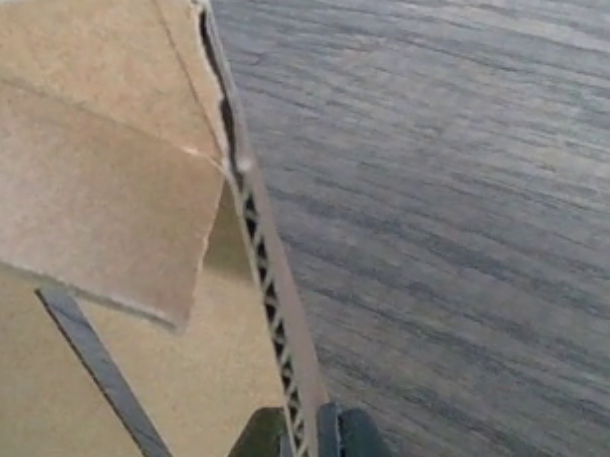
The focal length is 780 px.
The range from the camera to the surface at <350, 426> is 88 millimetres.
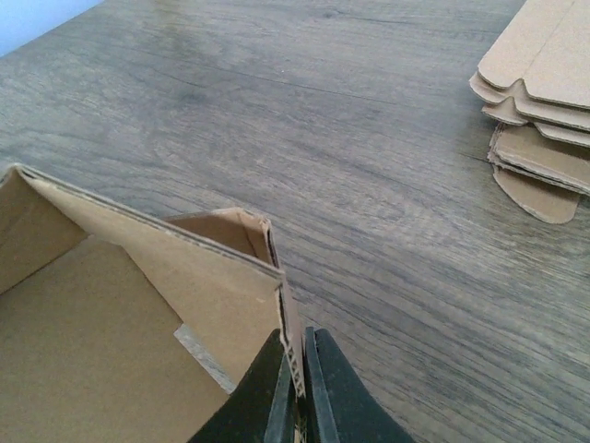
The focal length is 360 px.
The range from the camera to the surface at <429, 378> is 165 millimetres.
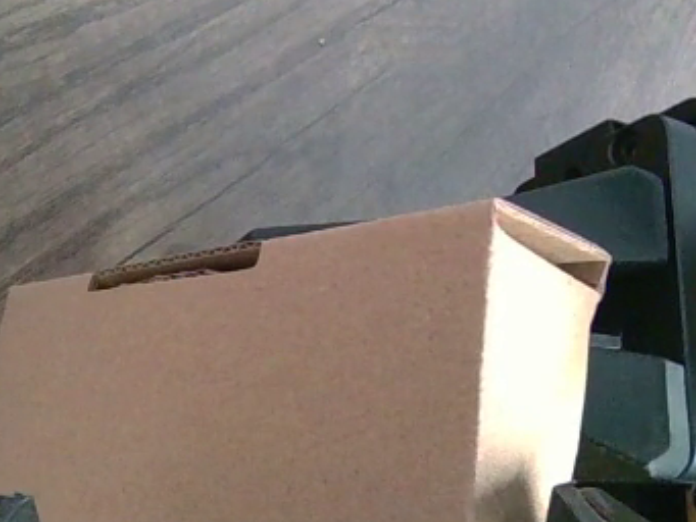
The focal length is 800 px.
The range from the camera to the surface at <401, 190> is 301 millimetres.
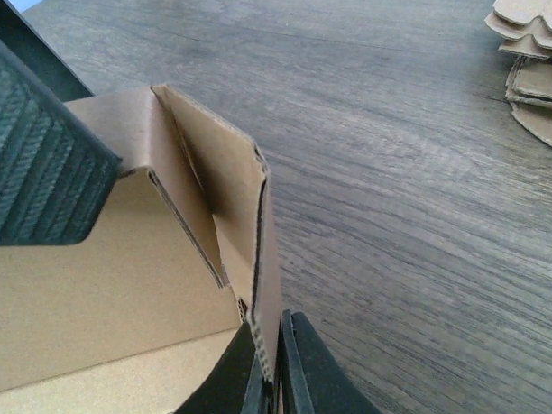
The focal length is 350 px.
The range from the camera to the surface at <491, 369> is 146 millimetres.
